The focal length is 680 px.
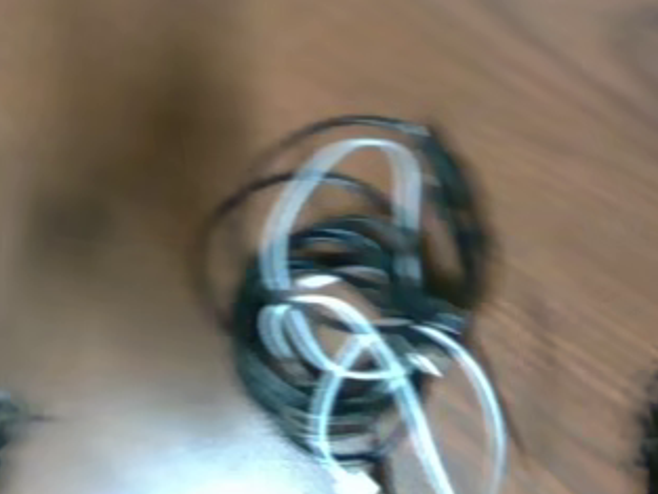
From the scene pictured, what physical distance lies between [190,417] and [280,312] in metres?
0.079

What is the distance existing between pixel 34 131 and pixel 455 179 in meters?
0.283

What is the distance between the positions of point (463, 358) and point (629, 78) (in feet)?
0.549

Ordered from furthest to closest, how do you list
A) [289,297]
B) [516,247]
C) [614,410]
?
1. [289,297]
2. [516,247]
3. [614,410]

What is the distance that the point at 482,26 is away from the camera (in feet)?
1.240

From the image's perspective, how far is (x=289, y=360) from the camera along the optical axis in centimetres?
37.4

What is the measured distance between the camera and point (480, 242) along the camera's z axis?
0.359m

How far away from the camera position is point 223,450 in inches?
14.93

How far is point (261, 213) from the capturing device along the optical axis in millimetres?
396

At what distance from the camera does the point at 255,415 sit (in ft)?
1.238

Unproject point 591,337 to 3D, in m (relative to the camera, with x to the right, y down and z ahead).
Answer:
(0.127, 0.043, 0.337)

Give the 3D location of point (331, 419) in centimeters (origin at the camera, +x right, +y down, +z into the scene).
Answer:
(0.1, 9.0, 36.2)

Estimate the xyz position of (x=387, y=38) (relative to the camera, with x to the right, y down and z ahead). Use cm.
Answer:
(3.4, -12.1, 39.2)

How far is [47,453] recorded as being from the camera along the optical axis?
0.408m

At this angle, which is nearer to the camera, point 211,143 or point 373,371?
point 373,371

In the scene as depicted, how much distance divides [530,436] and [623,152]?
0.487 feet

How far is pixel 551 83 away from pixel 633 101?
0.042 m

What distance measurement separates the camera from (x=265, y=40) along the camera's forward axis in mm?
414

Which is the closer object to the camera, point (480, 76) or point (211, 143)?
point (480, 76)

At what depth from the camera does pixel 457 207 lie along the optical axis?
0.365 meters

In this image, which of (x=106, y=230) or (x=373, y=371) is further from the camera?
(x=106, y=230)

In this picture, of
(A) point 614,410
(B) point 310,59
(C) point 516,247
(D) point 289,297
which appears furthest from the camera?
(B) point 310,59

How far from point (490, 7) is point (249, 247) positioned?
0.192 m
